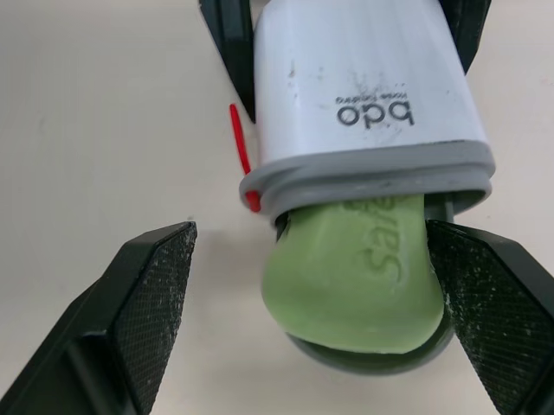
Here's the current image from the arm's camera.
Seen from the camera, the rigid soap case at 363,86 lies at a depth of 4 inches.
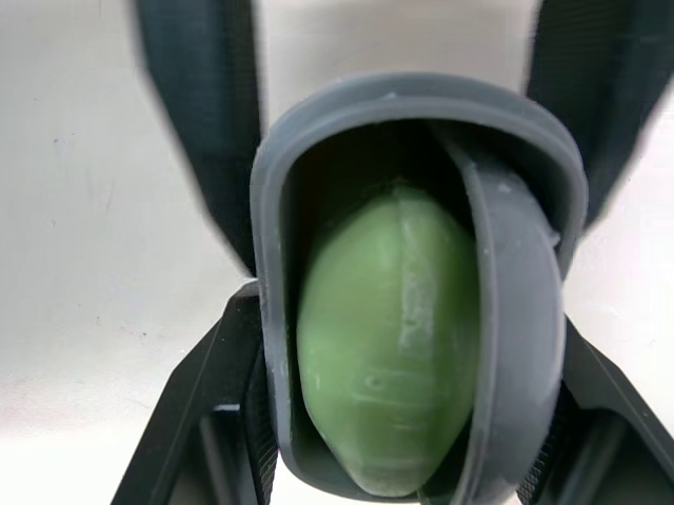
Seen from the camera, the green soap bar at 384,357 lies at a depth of 2 inches.
